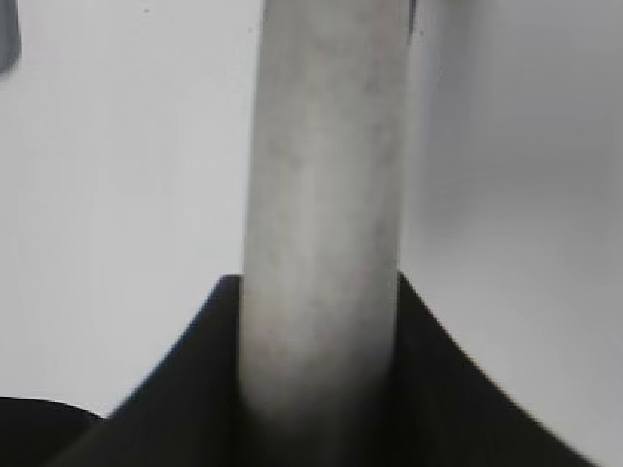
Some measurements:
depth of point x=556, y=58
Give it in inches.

Maybe 8.3 inches.

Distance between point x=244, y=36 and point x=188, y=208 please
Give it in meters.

Approximately 0.061 meters.

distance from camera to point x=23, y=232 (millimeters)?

Close to 246 millimeters.

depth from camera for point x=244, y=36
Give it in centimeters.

21.1 centimeters.

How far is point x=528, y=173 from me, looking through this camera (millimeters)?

229 millimeters or so.

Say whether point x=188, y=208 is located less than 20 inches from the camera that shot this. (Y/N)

Y

